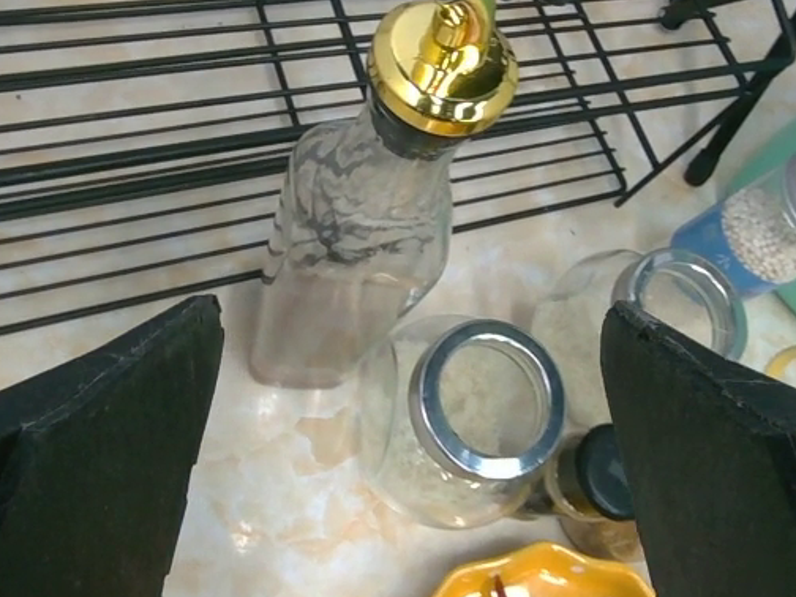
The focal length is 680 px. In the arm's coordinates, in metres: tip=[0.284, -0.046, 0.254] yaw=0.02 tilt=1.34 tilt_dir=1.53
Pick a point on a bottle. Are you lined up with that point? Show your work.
Bottle: pixel (357, 245)
Going straight down, the gripper lands at: (287, 466)
Offset right in the picture ≈ -0.003 m
Offset up in the picture ≈ 0.038 m
Picture right, in the arm's axes = (cos(yaw), sin(yaw)) = (cos(0.02), sin(0.02)) = (1.000, 0.020)
Picture up, in the arm's axes = (-sin(yaw), cos(yaw)) = (-0.020, 1.000)
Move = offset right × picture right + offset up × picture up = -0.003 × (1.000, 0.020) + 0.038 × (-0.020, 1.000) = (-0.004, 0.038) m
Goal = tip + move = (0.284, -0.046) + (-0.004, 0.038) = (0.280, -0.008) m
Length of the move = √((-0.004)² + 0.038²) = 0.038 m
Lined up (within 0.02 m)? 0.038 ≥ 0.02, so no
